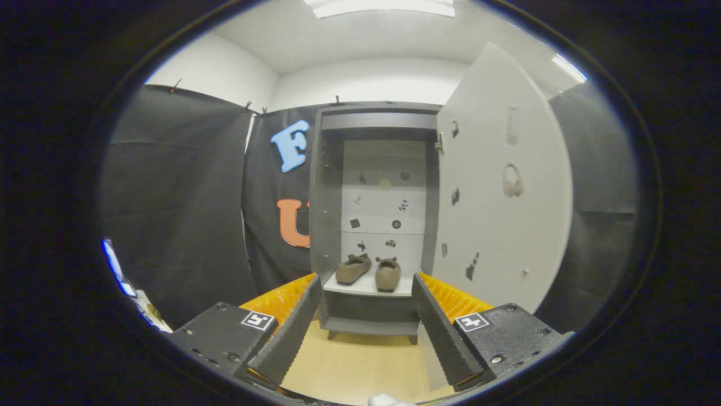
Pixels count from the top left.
What's the depth of the surface at (385, 273) in this frame, in inches? Just the number. 21.3
Estimate how far from the lens the surface at (268, 245) is. In inches, please. Just the number. 39.9
the depth at the surface at (274, 162), in inches? Just the number. 41.1
